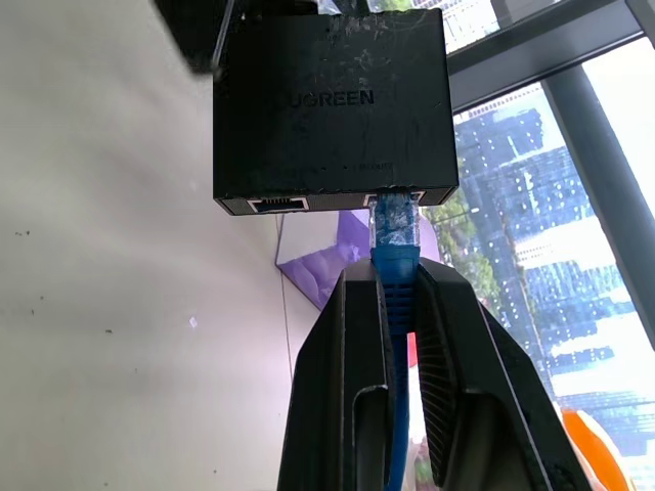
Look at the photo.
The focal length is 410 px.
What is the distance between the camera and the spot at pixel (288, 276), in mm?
391 mm
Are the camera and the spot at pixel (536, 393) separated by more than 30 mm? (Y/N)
Y
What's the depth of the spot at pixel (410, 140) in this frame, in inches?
3.9 in
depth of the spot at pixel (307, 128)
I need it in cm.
10.0 cm
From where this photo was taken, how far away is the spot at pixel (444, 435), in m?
0.066 m
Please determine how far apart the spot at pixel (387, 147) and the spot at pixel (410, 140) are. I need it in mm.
6 mm
